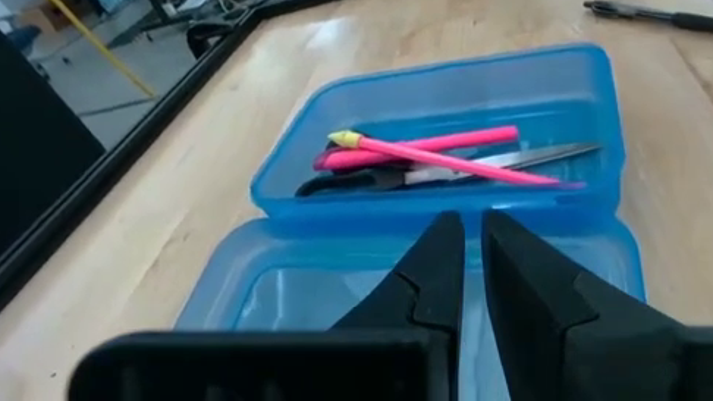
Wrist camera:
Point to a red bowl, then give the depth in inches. I don't see the red bowl anywhere in the frame.
Point to a pink pen. [426, 146]
